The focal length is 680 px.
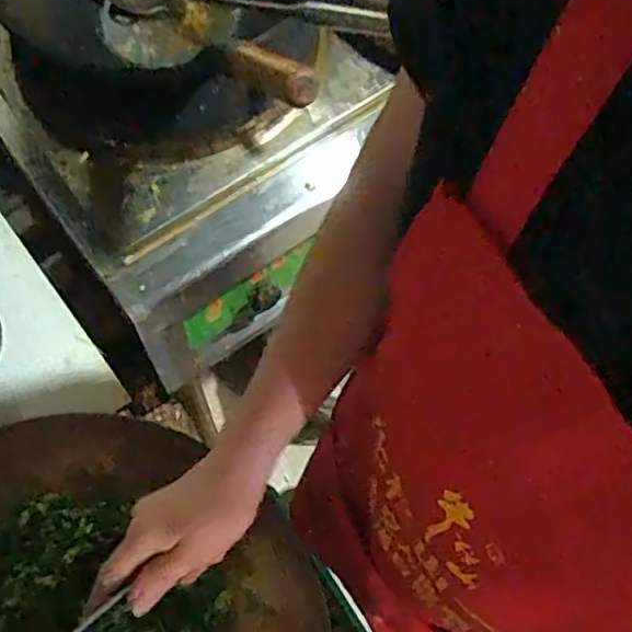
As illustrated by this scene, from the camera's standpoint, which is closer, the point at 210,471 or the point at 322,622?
the point at 210,471

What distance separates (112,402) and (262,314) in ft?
0.929

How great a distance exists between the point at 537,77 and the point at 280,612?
1.504ft

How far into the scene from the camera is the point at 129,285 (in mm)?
734

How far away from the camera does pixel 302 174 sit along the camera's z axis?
2.645 feet

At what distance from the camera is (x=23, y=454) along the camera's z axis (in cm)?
60.0

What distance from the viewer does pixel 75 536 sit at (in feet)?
1.805

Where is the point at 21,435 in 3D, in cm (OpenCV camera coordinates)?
(-27.5, 11.1, 60.8)

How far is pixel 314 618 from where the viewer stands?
554 millimetres

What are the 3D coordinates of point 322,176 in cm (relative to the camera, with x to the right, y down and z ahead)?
(0.5, -15.6, 80.3)

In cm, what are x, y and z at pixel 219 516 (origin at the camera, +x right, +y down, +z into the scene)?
(-6.7, 13.9, 45.6)

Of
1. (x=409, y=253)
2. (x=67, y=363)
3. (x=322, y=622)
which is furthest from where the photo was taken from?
(x=67, y=363)

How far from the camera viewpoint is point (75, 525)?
1.828 ft

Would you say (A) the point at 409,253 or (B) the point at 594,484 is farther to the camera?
(A) the point at 409,253

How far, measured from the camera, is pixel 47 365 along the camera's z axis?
727 mm

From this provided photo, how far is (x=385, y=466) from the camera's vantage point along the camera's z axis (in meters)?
0.447

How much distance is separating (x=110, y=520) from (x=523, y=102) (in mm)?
469

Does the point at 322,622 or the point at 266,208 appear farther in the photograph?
the point at 266,208

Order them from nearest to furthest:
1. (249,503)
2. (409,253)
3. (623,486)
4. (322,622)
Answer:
(623,486) → (409,253) → (249,503) → (322,622)

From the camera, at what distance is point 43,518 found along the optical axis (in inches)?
21.91

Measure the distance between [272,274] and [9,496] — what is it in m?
0.438

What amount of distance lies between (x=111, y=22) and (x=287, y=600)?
0.738 meters

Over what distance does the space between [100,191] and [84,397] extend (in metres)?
0.252
